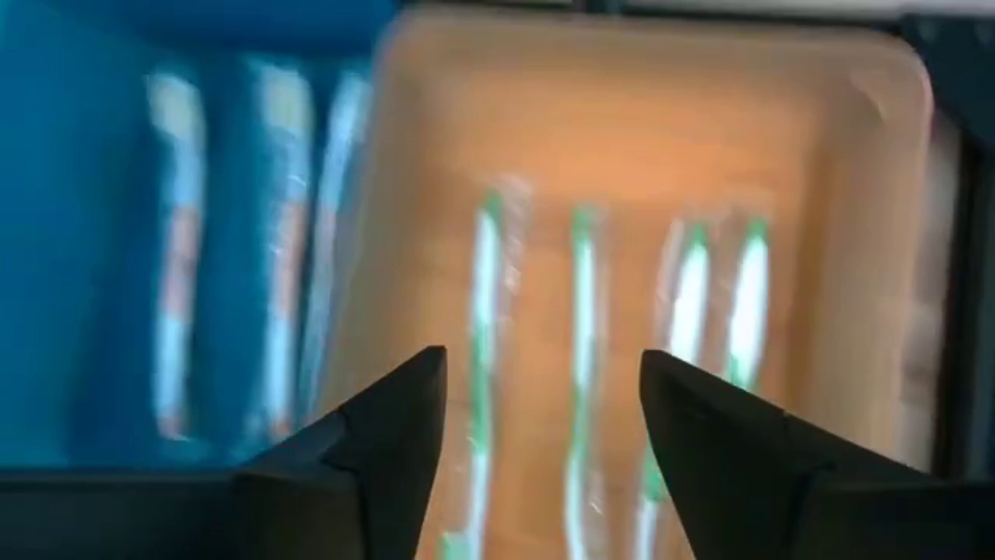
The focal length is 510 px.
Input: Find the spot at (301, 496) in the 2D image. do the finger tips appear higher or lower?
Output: Higher
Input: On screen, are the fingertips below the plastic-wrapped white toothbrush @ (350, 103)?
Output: Yes
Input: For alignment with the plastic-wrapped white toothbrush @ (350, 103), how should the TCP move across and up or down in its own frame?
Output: Left 8.4 centimetres, then up 5.1 centimetres
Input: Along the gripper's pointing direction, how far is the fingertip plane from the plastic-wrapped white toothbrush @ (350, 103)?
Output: 16.9 centimetres
